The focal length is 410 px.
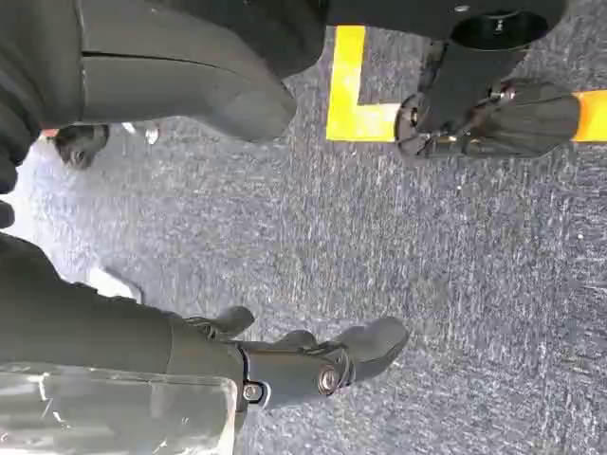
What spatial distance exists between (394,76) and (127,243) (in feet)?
2.95

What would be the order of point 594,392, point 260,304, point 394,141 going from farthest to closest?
point 260,304
point 394,141
point 594,392

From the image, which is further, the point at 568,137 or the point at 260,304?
the point at 260,304

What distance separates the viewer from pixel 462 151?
1.942 feet

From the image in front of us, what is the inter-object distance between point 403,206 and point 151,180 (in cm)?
73.8

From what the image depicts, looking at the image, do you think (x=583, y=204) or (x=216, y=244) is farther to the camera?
(x=216, y=244)

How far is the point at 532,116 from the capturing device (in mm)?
533

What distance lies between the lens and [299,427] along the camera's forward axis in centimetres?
80.3

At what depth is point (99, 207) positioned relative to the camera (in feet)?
4.27

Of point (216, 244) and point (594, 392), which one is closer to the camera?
point (594, 392)

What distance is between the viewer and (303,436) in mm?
796

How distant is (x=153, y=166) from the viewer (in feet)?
3.62

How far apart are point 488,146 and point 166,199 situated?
79.6cm

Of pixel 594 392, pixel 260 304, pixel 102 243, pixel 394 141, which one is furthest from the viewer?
pixel 102 243

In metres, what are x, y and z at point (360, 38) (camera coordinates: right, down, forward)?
(0.098, -0.326, 0.708)

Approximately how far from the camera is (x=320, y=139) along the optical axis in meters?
0.76

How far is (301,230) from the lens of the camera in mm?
794

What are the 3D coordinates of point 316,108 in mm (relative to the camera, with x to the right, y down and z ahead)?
(23, -222, 768)

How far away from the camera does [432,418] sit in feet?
2.10

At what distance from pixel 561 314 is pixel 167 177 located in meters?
0.90

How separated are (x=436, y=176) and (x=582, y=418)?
371 millimetres

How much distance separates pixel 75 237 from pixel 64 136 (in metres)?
0.34

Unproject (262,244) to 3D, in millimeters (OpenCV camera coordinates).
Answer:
(-87, 35, 859)
